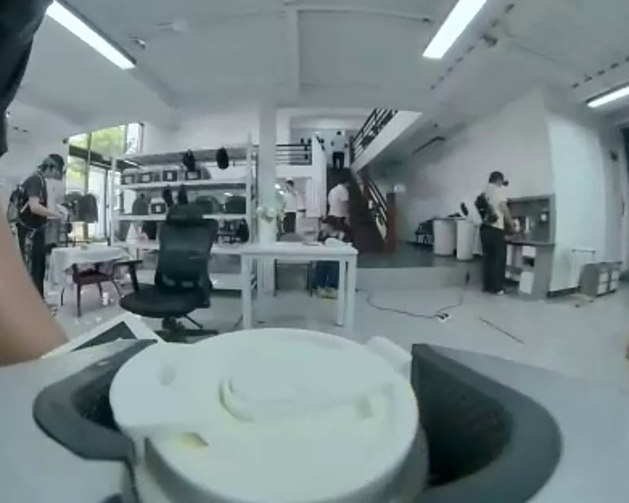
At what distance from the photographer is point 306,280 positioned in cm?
347.9

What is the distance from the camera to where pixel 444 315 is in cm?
238.6

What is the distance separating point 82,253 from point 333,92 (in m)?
3.806

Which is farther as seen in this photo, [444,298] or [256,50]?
[444,298]

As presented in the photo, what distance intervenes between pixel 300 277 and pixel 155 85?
3395mm

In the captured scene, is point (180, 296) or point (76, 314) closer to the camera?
point (180, 296)

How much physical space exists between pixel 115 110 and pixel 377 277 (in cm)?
495.0

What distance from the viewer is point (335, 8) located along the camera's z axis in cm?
156.0

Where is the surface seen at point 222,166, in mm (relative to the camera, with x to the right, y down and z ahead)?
(-1072, -1001, 2605)

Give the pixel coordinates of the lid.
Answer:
(263, 437)

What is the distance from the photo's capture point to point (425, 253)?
15.575 ft

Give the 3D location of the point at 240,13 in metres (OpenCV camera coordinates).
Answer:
(-0.624, -2.199, 1.559)

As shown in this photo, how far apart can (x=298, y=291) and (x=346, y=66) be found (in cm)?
303.9

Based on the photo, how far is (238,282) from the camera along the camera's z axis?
10.575 feet

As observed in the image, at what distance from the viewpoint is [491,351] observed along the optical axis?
165.3cm

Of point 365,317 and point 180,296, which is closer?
point 180,296

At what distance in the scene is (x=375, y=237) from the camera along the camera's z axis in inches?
211.95

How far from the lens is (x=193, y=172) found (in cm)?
272.5
